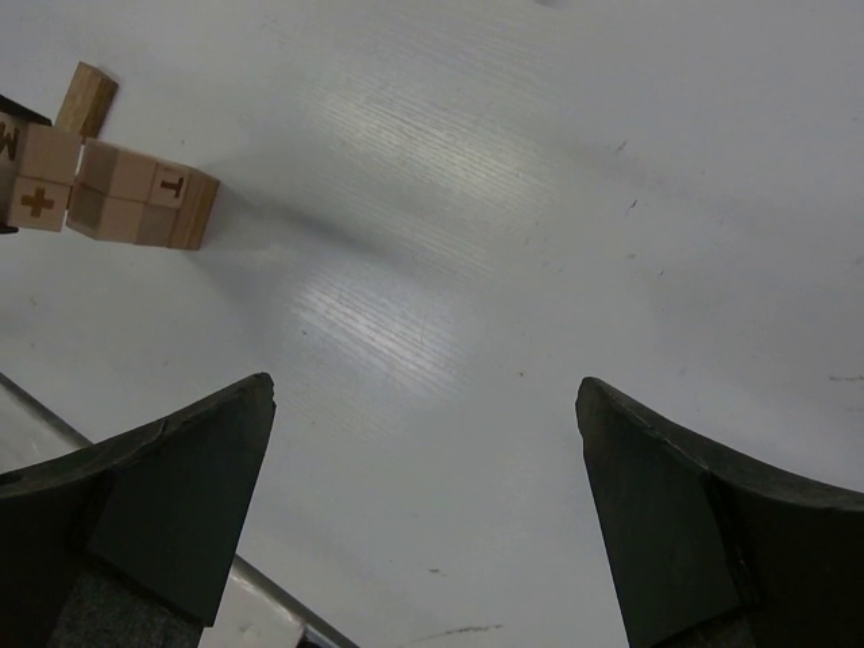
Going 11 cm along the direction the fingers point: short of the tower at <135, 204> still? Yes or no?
yes
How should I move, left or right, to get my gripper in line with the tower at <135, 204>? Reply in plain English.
To center on the tower at <135, 204>, the arm must translate left.
